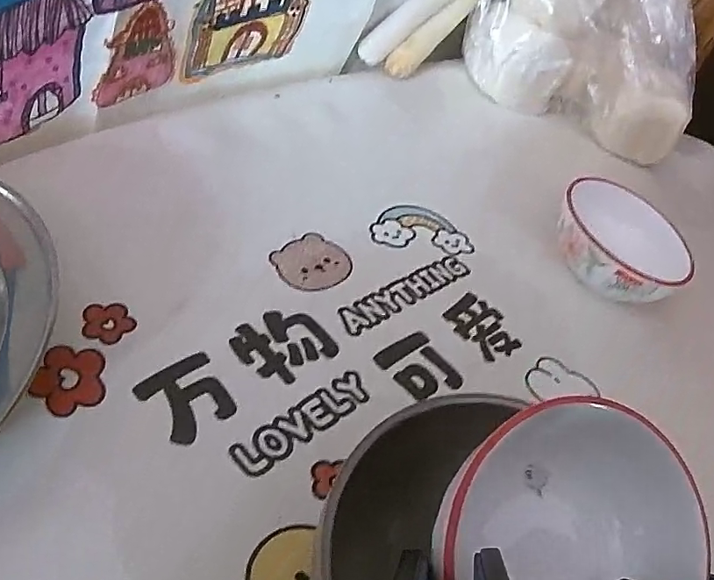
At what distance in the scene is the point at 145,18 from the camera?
0.306m

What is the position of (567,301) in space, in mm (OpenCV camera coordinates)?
(115, 5, 350)

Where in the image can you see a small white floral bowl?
[625,243]

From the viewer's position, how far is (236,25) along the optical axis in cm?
35.3

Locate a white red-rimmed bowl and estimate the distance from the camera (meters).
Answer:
[577, 497], 0.179 meters

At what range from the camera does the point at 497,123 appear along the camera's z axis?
0.477 meters

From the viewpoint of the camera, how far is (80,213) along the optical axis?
285mm

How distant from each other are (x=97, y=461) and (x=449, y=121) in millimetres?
335

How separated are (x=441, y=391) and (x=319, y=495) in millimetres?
77

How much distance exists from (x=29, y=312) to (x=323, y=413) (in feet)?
0.386

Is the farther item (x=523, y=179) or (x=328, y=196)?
(x=523, y=179)

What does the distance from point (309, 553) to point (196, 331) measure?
101 mm

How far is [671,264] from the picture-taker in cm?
36.3

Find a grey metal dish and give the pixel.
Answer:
[389,497]

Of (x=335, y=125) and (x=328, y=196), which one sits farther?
(x=335, y=125)

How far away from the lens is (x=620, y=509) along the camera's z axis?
0.577 ft

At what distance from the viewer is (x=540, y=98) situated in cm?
49.6

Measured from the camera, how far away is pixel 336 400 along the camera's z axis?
0.842ft

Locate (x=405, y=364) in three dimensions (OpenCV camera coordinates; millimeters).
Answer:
(21, 32, 282)

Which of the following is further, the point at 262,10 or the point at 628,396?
the point at 262,10
